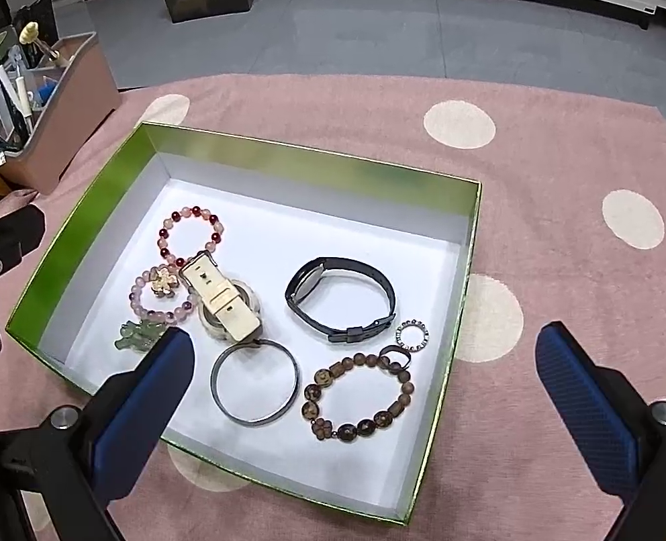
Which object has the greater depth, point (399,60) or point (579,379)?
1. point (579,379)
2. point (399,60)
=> 2. point (399,60)
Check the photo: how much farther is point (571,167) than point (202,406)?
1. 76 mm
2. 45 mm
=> 1. 76 mm
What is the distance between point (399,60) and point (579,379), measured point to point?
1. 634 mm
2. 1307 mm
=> 2. 1307 mm
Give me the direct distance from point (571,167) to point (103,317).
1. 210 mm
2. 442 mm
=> 2. 442 mm
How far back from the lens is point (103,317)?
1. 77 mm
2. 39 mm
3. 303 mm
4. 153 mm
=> 3. 303 mm
